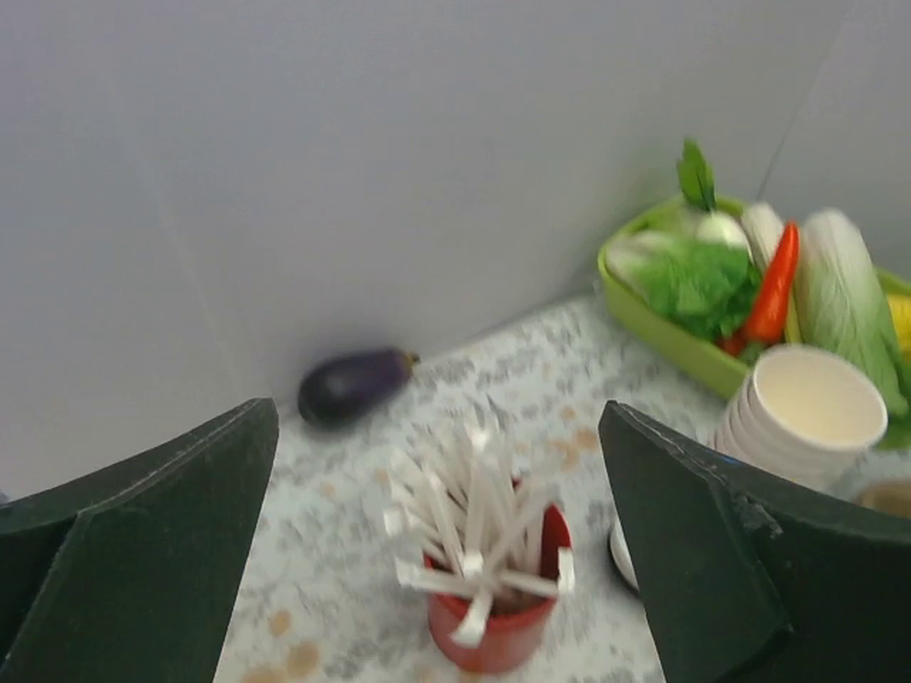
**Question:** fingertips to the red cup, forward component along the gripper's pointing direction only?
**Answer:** 0.9 centimetres.

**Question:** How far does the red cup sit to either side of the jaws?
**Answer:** 4.8 centimetres to the right.

